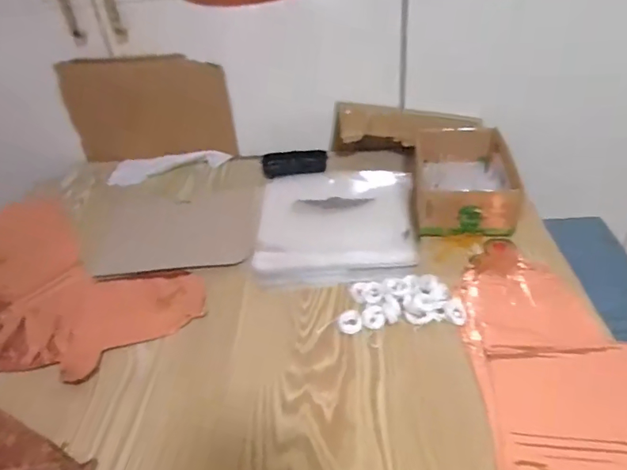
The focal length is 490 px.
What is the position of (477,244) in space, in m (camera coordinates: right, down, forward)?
(0.214, 0.012, 0.633)

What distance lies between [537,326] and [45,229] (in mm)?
717

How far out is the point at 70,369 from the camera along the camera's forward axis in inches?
20.52

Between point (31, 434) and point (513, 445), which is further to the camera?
point (31, 434)

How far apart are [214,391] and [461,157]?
19.84 inches

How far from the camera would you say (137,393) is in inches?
19.78

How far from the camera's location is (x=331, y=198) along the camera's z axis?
741 mm

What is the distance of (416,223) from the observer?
0.66 m

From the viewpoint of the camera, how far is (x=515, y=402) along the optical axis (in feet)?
1.47

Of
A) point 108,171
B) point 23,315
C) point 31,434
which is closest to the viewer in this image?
point 31,434

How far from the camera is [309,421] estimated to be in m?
0.46

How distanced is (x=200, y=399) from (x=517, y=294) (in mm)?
367

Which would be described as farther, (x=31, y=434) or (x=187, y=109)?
(x=187, y=109)

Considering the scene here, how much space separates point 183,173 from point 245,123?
0.14 m

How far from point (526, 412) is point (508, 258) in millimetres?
222

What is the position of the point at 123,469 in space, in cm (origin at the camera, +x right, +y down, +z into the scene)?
(-17.1, 21.2, 43.8)

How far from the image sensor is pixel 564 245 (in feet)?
2.08

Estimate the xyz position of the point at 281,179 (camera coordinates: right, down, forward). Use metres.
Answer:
(-0.053, -0.092, 0.797)

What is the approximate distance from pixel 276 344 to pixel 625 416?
334mm

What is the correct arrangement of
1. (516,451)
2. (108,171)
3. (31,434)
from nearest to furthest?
1. (516,451)
2. (31,434)
3. (108,171)

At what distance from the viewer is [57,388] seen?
0.51 metres

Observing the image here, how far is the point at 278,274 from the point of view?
2.025 ft

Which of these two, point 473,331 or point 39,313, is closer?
point 473,331
